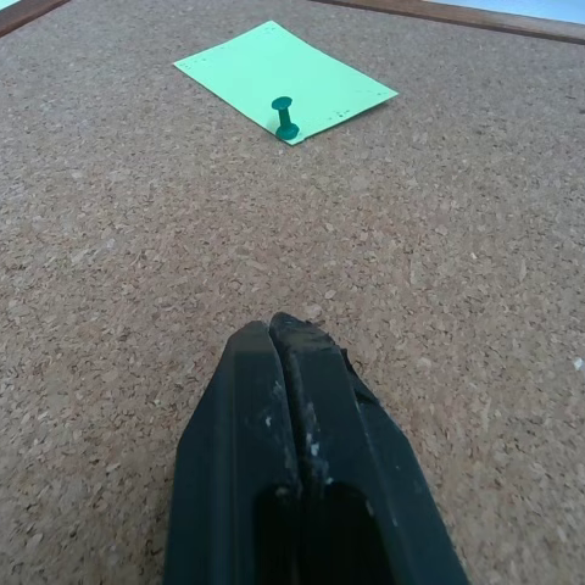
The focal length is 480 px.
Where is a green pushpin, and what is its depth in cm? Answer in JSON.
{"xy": [288, 131], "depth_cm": 15.8}
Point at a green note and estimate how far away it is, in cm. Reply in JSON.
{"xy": [266, 63], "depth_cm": 19.5}
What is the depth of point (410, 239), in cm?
12.9
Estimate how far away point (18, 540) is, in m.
0.081
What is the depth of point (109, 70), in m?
0.193
